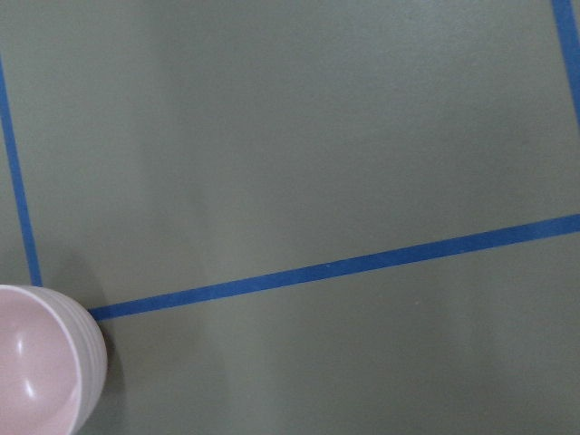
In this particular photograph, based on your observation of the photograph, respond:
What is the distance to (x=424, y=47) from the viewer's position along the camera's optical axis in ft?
0.849

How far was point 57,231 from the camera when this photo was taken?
12.74 inches

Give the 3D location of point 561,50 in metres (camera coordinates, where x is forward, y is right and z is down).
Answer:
(0.241, 0.157, -0.096)

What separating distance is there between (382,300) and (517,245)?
0.086m

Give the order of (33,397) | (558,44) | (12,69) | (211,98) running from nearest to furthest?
(558,44) < (211,98) < (33,397) < (12,69)

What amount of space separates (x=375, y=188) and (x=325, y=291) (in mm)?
74

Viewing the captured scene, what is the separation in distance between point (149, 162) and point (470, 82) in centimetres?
22.1

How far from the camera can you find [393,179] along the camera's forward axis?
264mm

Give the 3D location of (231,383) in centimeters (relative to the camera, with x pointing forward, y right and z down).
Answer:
(29.1, -4.1, 11.7)

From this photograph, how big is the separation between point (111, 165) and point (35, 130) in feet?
0.246

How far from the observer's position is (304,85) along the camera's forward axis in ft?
0.909

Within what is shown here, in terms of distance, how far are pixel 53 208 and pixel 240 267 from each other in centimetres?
16.0

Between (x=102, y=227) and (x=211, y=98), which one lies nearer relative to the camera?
(x=211, y=98)

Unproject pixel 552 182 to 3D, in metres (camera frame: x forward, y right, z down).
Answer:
(0.242, 0.152, -0.019)

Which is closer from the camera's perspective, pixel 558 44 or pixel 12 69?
pixel 558 44

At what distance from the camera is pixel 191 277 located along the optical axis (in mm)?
297

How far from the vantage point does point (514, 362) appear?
248mm

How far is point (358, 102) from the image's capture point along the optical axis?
26.9 centimetres

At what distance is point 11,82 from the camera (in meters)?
0.333

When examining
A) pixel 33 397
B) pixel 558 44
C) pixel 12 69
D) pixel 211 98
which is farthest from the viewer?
pixel 12 69

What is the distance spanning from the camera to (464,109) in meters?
0.254

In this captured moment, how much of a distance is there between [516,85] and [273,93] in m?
0.149

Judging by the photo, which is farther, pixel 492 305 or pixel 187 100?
pixel 187 100
